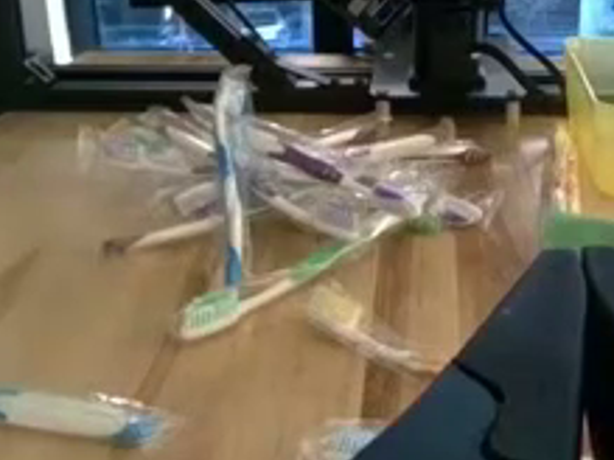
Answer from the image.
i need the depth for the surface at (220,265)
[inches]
20.7 inches
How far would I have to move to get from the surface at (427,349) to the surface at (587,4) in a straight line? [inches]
129.5 inches
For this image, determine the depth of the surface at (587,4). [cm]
341.2 centimeters
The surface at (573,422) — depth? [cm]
6.4 centimeters
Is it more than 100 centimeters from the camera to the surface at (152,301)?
no
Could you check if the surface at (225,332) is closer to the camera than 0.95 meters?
yes
